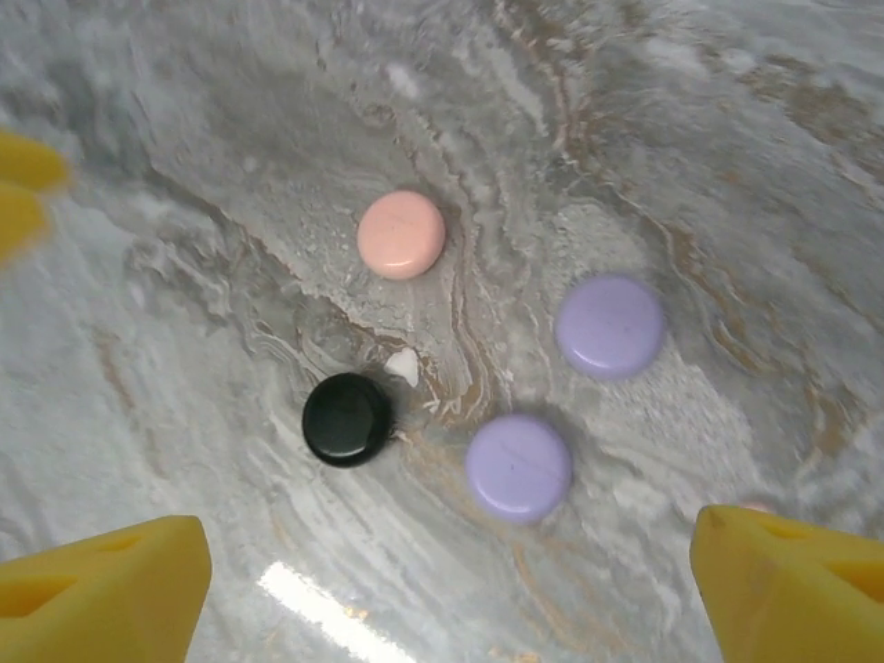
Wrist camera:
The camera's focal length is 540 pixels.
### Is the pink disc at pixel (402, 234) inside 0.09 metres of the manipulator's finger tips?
nope

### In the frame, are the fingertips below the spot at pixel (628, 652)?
nope

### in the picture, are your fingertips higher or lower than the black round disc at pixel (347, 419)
lower

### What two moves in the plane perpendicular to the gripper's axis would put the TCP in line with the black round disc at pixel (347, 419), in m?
0.049 metres left, 0.085 metres down

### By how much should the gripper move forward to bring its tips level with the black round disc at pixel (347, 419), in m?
0.160 metres

